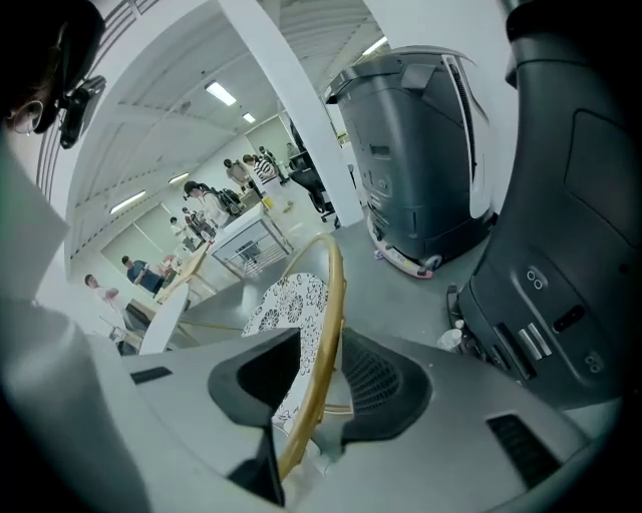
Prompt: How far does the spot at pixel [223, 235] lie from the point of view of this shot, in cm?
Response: roughly 135.4 cm

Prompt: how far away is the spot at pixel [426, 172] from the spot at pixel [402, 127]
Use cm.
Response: roughly 19.2 cm

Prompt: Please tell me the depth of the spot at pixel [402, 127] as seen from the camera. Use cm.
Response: roughly 38.1 cm

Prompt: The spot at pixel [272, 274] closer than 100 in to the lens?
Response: yes

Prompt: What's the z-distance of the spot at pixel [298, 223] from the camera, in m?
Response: roughly 2.643 m

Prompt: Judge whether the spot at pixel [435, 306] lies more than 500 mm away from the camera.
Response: yes

